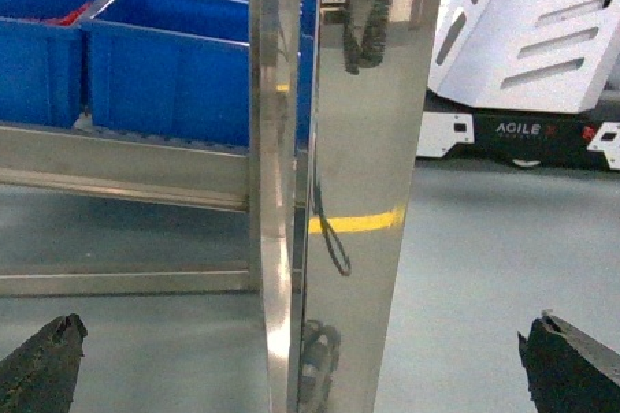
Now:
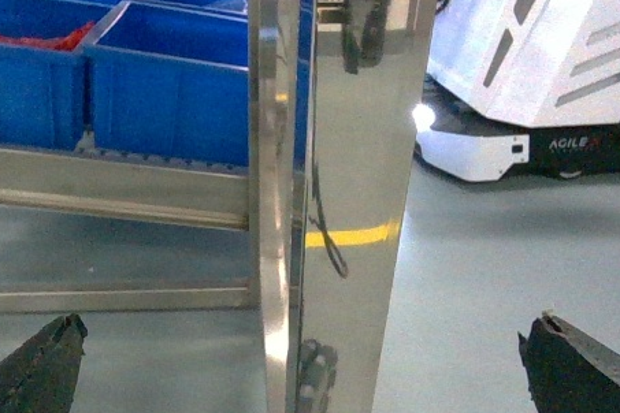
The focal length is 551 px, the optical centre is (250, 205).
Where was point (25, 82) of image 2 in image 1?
[21, 58]
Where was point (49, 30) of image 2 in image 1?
[48, 10]
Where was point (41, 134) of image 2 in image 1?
[38, 112]
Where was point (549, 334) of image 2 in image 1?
on the gripper
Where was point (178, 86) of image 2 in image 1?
[178, 63]
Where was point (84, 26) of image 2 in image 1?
[82, 6]
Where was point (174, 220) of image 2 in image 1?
[174, 202]
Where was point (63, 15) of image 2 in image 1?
out of view
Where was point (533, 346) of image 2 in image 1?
on the gripper
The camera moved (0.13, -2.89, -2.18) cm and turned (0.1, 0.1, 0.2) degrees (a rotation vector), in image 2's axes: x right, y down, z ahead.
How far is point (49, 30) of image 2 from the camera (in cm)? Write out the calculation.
Match in image 1: (48, 10)
Lens distortion: small
Corrected for the turn = (48, 10) rotated by (-0.1, -0.1, -0.2) degrees = (46, 12)
Parallax in y = 12 - 30 = -18 px
Pixels from centre = 12 - 205 = -193 px
Depth = (focal length * move down - pixels from centre * move ahead) / parallax = (551 * (-2.89) - (-193) * (-2.18)) / (-18) = (-1592.39 - 420.74) / (-18) = -2013.13 / (-18) = 111.8 cm
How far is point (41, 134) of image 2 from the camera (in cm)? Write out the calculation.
Match in image 1: (38, 112)
Lens distortion: small
Corrected for the turn = (38, 112) rotated by (-0.1, -0.1, -0.2) degrees = (37, 114)
Parallax in y = 114 - 134 = -20 px
Pixels from centre = 114 - 205 = -91 px
Depth = (focal length * move down - pixels from centre * move ahead) / parallax = (551 * (-2.89) - (-91) * (-2.18)) / (-20) = (-1592.39 - 198.38) / (-20) = -1790.77 / (-20) = 89.5 cm
